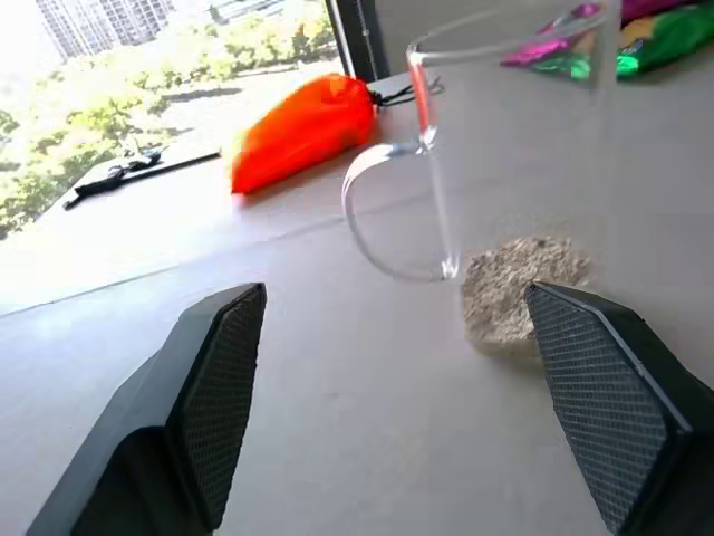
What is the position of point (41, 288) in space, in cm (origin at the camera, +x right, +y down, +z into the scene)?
(-25.4, 1.4, 35.1)

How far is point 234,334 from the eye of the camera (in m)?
0.08

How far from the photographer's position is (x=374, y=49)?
837 mm

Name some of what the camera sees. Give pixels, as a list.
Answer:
- mug [502,168]

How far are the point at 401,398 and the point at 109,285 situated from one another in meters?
0.26

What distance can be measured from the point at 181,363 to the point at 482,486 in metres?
0.11

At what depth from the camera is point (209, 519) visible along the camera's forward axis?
0.07 m

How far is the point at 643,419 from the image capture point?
0.06 metres

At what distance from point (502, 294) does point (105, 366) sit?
212mm

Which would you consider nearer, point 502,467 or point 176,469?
point 176,469

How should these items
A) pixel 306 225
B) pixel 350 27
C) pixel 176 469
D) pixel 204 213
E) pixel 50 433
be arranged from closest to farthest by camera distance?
pixel 176 469
pixel 50 433
pixel 306 225
pixel 204 213
pixel 350 27

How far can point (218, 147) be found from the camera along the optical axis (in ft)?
1.88

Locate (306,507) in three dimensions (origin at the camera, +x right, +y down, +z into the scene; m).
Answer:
(-0.017, 0.078, 0.143)

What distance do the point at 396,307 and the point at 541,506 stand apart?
0.11 metres

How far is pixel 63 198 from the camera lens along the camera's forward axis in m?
0.56

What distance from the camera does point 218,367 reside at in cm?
7.1

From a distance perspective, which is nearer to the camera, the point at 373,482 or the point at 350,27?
the point at 373,482

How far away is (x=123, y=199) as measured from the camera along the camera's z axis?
51.2 centimetres
